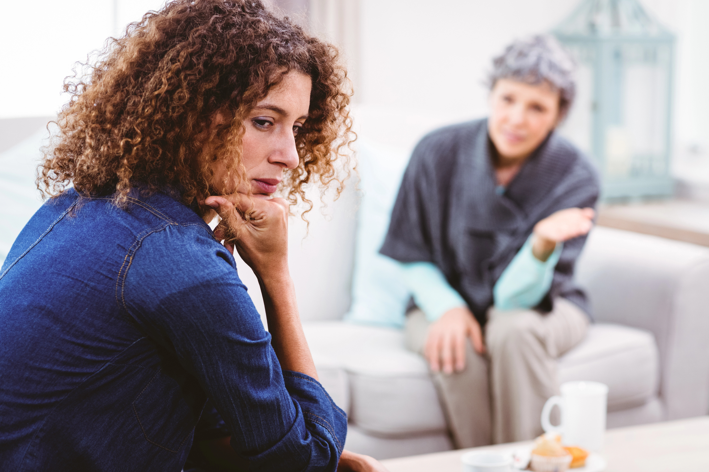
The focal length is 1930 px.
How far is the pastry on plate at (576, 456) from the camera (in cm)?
328.9
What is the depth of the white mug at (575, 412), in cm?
336.7
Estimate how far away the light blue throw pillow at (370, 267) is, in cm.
399.1
